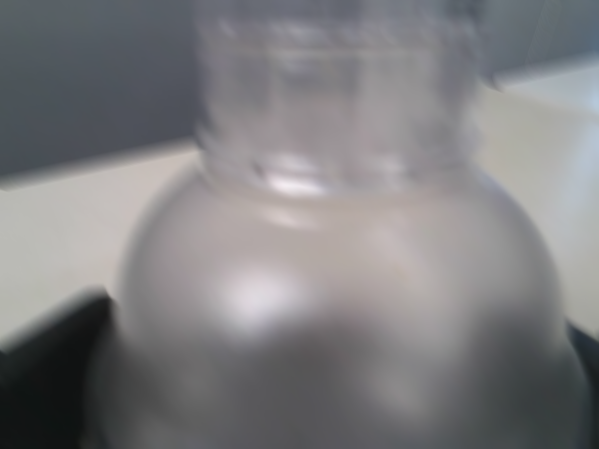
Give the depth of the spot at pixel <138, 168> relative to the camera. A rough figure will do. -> 19 inches
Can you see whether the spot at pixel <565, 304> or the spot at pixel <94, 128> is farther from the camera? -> the spot at pixel <94, 128>
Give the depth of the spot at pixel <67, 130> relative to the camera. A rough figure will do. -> 30 inches
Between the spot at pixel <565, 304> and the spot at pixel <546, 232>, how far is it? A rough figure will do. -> 4 inches
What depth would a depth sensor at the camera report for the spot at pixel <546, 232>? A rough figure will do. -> 17 inches
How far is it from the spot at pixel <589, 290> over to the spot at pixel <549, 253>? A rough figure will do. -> 2 inches
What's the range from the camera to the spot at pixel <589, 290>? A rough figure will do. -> 14 inches
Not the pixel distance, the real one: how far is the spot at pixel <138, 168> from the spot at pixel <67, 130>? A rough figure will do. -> 14 inches
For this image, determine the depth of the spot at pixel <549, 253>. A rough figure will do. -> 16 inches
